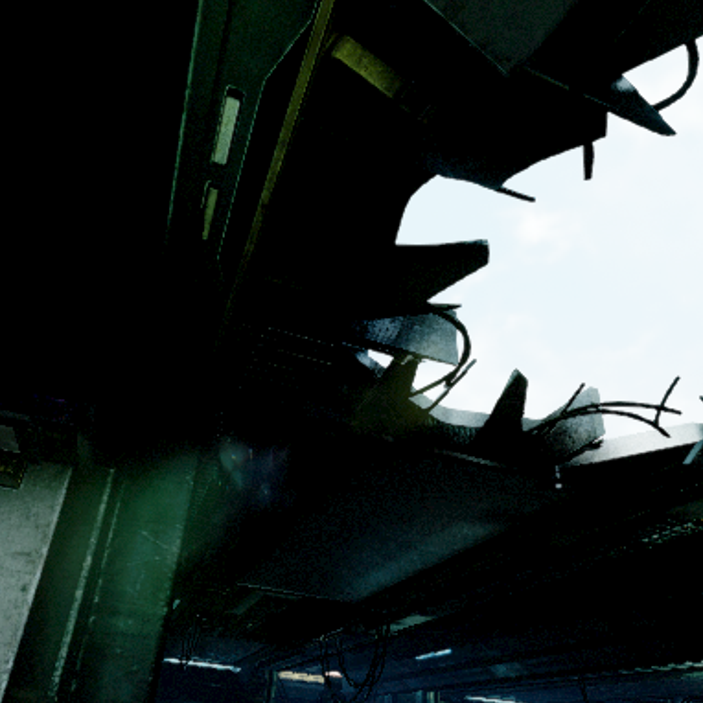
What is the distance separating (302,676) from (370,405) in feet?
47.7

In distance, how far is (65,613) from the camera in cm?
192

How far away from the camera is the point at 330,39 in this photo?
1435 mm

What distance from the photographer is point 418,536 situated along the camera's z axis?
4193 mm

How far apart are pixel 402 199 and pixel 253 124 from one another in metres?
0.58

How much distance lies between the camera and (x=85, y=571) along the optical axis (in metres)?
2.02

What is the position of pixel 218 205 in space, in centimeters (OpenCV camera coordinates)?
(-40, -41, 180)

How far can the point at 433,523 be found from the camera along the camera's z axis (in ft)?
13.0

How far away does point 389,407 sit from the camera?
9.93 feet

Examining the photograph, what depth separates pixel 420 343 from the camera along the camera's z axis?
7.75 feet

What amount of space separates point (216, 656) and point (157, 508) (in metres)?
9.98

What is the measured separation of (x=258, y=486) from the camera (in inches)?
149

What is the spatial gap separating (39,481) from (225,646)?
28.5 feet

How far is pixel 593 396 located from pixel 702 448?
1.90 feet

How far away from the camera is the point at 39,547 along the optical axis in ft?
6.59

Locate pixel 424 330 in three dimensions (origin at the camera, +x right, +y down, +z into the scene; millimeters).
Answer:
(283, -63, 2410)

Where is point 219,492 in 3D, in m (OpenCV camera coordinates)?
(-0.85, 0.92, 3.65)
